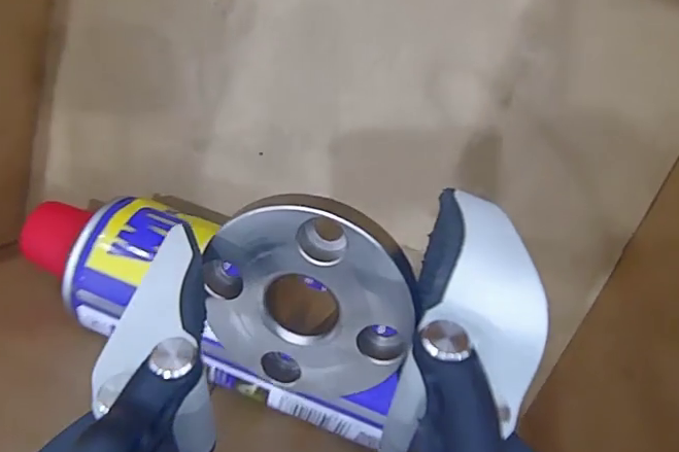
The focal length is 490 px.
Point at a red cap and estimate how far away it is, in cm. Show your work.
Pixel: (52, 230)
Opposite edges: (36, 264), (65, 203)
Size in the image = √((65 − 36)² + (264 − 203)²) = 68 px
Actual size ≈ 3.2 cm
Depth = focal length × actual size ÷ size in the image = 490 × 3.2 ÷ 68 = 23.1 cm
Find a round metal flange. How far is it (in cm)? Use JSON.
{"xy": [308, 245], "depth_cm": 11.6}
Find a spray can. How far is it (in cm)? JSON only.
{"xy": [97, 252], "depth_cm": 20.1}
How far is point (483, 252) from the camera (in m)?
0.10
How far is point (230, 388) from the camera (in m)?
0.22
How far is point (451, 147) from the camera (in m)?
0.21
